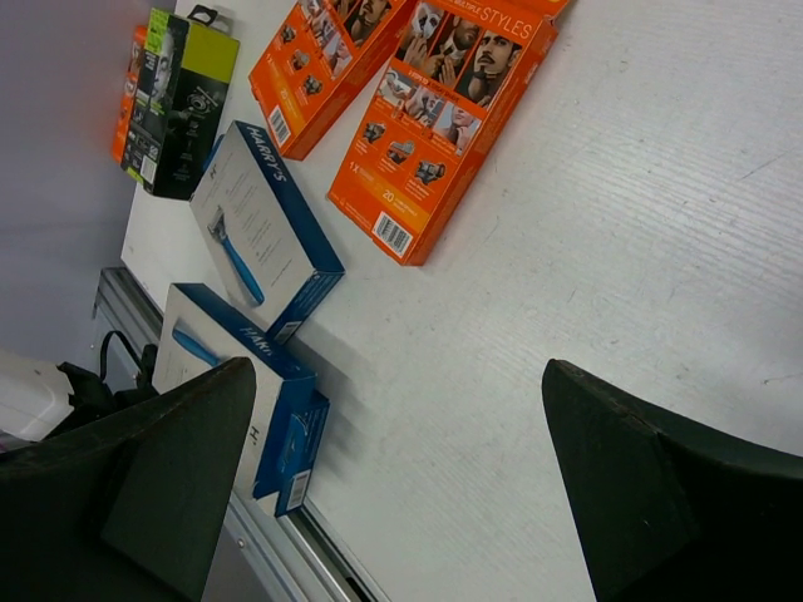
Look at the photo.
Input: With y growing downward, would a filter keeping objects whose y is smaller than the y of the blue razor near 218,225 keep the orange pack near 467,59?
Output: yes
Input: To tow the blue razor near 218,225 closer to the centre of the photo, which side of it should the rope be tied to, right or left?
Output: right
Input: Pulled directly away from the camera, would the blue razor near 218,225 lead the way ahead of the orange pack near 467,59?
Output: yes
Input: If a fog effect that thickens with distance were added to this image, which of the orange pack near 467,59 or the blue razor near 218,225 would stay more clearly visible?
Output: the orange pack
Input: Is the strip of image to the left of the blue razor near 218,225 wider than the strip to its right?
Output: no
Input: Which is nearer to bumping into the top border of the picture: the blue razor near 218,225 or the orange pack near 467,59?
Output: the orange pack
